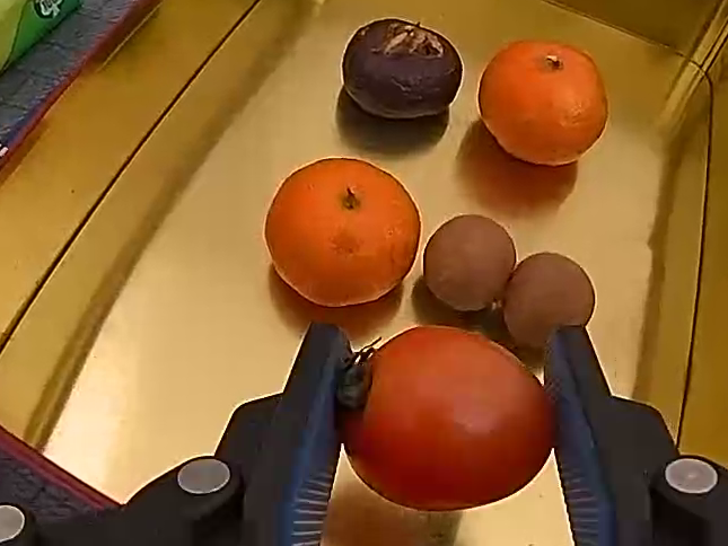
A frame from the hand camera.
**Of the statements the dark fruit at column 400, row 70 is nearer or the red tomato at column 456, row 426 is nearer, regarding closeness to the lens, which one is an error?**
the dark fruit is nearer

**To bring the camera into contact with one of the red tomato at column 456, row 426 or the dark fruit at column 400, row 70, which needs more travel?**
the dark fruit

